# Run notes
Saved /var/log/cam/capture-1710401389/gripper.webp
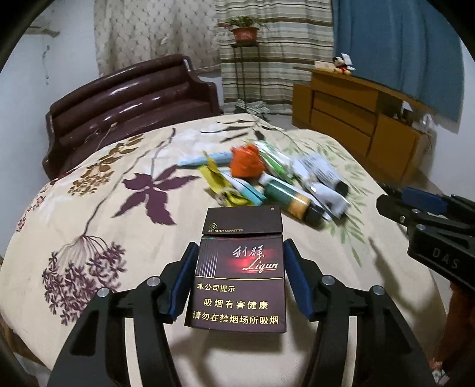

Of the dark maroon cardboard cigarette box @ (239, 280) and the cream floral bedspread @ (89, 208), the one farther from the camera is the cream floral bedspread.
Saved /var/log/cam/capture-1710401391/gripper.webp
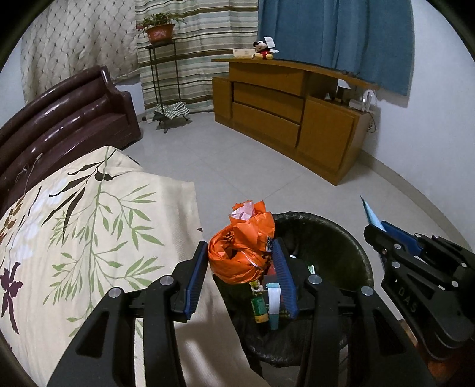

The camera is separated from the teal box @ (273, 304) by 280 millimetres.
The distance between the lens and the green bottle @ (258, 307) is 274 millimetres.
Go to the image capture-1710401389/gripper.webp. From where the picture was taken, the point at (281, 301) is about 86 millimetres away.
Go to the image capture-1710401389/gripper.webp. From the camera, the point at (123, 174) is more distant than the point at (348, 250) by 126 millimetres.
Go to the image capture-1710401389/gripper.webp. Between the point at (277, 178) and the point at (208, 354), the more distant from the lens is the point at (277, 178).
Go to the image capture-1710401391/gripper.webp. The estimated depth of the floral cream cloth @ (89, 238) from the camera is 148 millimetres.
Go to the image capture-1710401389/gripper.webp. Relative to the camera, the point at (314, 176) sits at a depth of 206 millimetres.
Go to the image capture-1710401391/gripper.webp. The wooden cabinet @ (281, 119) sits 1146 millimetres from the camera.
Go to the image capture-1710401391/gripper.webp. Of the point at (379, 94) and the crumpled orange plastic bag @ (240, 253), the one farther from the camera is the point at (379, 94).
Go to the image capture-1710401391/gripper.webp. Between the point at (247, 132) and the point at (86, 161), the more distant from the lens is the point at (247, 132).
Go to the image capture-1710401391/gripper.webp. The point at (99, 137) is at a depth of 1183 millimetres.
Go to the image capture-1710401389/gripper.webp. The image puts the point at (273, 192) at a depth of 189 millimetres.
